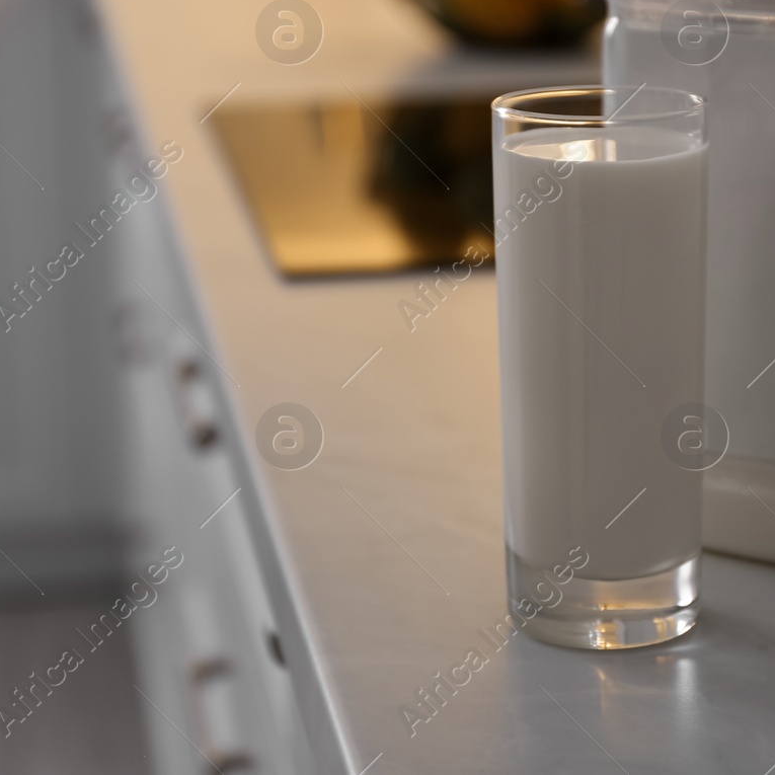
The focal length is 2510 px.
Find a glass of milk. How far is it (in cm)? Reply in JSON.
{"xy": [600, 358], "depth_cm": 79.8}
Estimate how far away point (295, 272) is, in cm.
111.0
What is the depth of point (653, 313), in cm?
79.7
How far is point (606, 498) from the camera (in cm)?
80.0
